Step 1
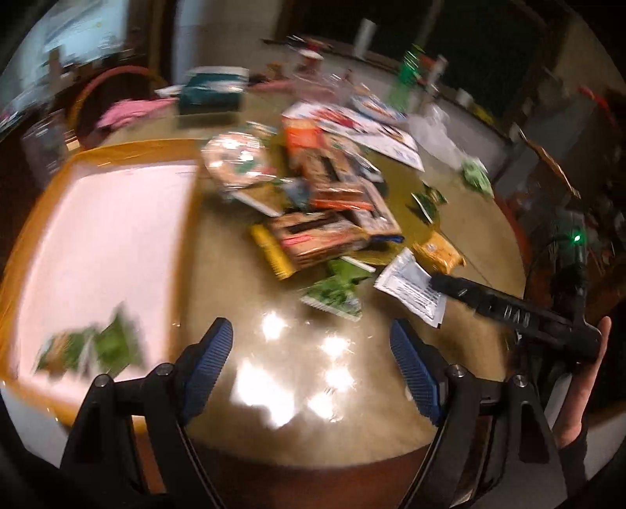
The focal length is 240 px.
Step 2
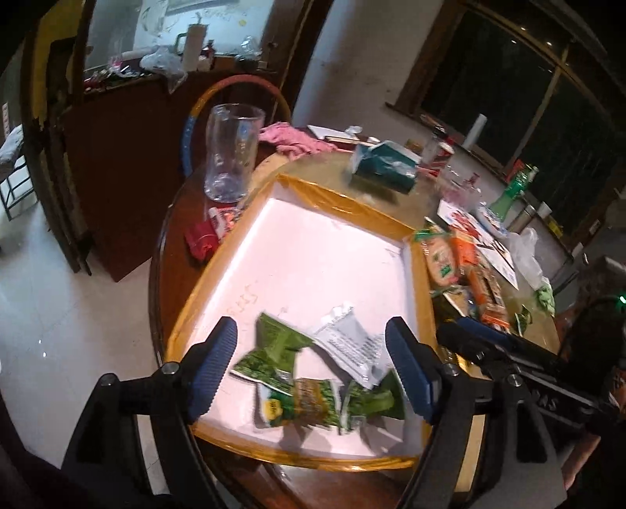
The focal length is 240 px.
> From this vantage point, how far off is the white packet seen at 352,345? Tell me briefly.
Somewhere near 8.6in.
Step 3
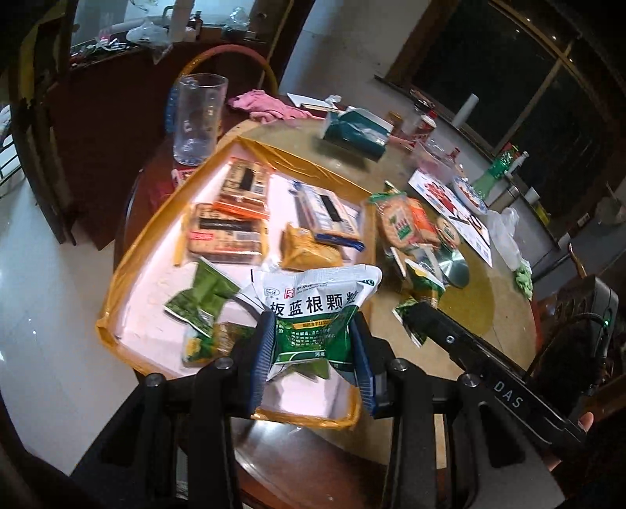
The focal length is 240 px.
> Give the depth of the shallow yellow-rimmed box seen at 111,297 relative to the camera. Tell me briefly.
About 5.5in.
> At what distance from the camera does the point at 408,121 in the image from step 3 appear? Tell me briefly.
Around 28.4in.
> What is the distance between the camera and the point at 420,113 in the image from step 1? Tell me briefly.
Close to 26.4in.
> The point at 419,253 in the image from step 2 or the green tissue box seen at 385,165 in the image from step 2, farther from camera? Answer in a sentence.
That's the green tissue box seen at 385,165 in the image from step 2.
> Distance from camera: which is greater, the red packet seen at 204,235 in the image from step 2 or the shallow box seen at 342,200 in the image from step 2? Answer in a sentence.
The shallow box sits farther back.
